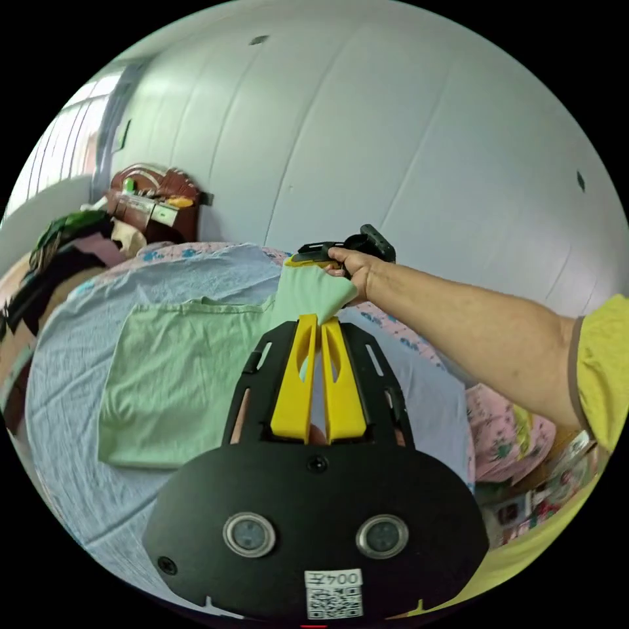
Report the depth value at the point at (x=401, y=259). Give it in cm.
88.2 cm
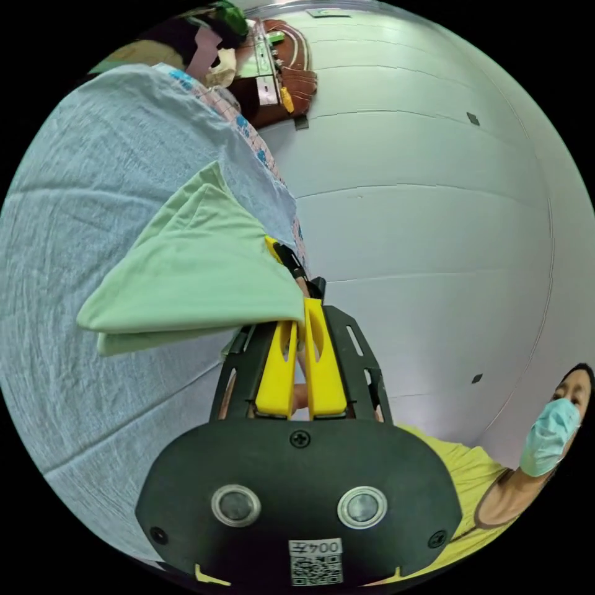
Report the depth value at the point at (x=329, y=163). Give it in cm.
89.2 cm
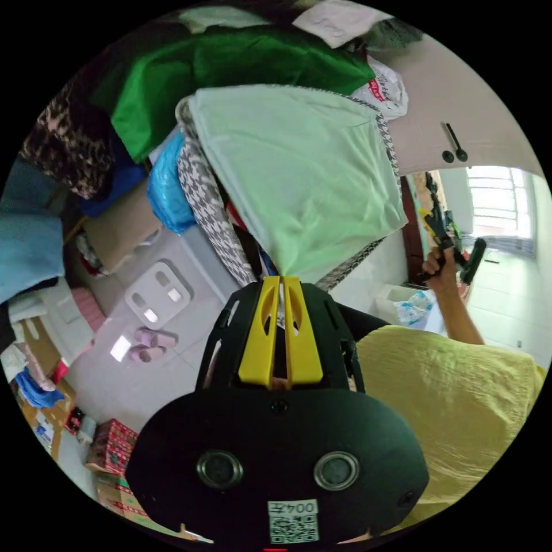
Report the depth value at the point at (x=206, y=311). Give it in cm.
93.3 cm
